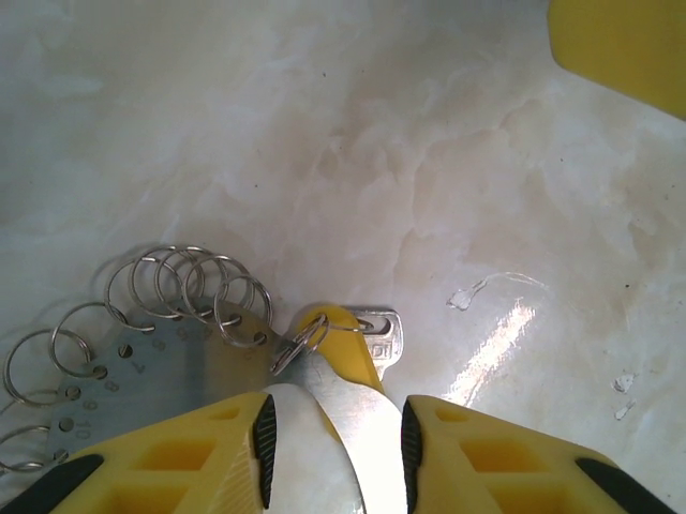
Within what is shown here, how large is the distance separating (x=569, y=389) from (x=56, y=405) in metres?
0.176

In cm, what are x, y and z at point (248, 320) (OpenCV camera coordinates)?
(-2.9, 2.0, 13.7)

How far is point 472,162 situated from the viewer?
0.502 feet

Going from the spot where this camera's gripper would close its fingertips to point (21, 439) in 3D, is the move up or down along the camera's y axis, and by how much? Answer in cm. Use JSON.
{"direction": "down", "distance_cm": 2.1}

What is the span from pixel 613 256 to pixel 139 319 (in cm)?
17.2

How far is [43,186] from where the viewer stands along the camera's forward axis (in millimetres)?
132

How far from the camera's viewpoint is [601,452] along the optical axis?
0.511 ft

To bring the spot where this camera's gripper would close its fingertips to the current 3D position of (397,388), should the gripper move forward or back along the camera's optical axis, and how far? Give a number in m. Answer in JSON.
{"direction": "forward", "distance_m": 0.052}

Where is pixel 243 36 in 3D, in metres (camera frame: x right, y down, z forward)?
(-0.031, -0.076, 0.143)

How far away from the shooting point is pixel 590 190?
0.159 m

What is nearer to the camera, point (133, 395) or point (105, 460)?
point (105, 460)

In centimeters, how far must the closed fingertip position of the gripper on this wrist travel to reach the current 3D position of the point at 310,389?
5.0

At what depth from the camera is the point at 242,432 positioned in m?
0.072

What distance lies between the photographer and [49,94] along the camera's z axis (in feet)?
0.438

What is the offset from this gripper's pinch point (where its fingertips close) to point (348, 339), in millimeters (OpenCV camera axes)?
(4, -7, 49)

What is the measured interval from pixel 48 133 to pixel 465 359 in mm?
158

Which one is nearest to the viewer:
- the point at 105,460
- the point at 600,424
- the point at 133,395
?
the point at 105,460

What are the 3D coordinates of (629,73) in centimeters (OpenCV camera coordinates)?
(5.7, -3.6, 8.0)

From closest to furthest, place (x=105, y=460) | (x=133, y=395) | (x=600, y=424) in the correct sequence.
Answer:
(x=105, y=460) < (x=133, y=395) < (x=600, y=424)

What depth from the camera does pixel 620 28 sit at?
79mm

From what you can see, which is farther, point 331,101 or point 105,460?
point 331,101

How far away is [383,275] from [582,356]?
8.2cm

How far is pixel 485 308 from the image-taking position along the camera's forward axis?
151 millimetres

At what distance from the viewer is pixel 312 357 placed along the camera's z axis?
14.2 centimetres

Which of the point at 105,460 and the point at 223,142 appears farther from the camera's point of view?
the point at 223,142

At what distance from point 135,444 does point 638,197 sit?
0.185 metres

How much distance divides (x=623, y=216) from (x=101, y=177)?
18.8 centimetres
